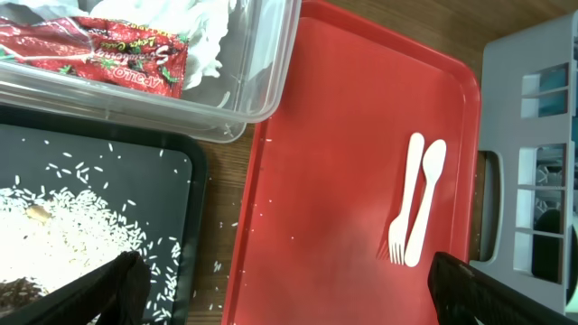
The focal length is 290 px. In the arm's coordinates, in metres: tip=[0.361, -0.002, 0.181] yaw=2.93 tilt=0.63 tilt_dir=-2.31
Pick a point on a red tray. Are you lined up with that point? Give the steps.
Red tray: pixel (376, 89)
Going straight down, the gripper lands at: (217, 213)
Error right in the image ≈ 0.179 m
Error up in the image ≈ 0.141 m
Image right, in the arm's axes = (cos(yaw), sin(yaw)) = (cos(2.93), sin(2.93)) = (-0.978, 0.210)
Image up, in the arm's axes = (-sin(yaw), cos(yaw)) = (-0.210, -0.978)
Move = error right · image right + error up · image up = 0.179 · (-0.978, 0.210) + 0.141 · (-0.210, -0.978) = (-0.205, -0.100) m
Target = tip + move = (0.361, -0.002) + (-0.205, -0.100) = (0.156, -0.102) m
Distance to move = √((-0.205)² + (-0.100)²) = 0.228 m
Lined up (within 0.02 m)? 0.228 ≥ 0.02, so no
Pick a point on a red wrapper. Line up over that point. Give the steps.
Red wrapper: pixel (125, 54)
Going straight down, the gripper lands at: (217, 213)
Error right in the image ≈ -0.077 m
Error up in the image ≈ 0.124 m
Image right, in the arm's axes = (cos(yaw), sin(yaw)) = (cos(2.93), sin(2.93)) = (-0.978, 0.210)
Image up, in the arm's axes = (-sin(yaw), cos(yaw)) = (-0.210, -0.978)
Move = error right · image right + error up · image up = -0.077 · (-0.978, 0.210) + 0.124 · (-0.210, -0.978) = (0.049, -0.137) m
Target = tip + move = (0.361, -0.002) + (0.049, -0.137) = (0.410, -0.139) m
Distance to move = √(0.049² + (-0.137)²) = 0.145 m
Lined up before moving (within 0.02 m)? 0.145 ≥ 0.02, so no
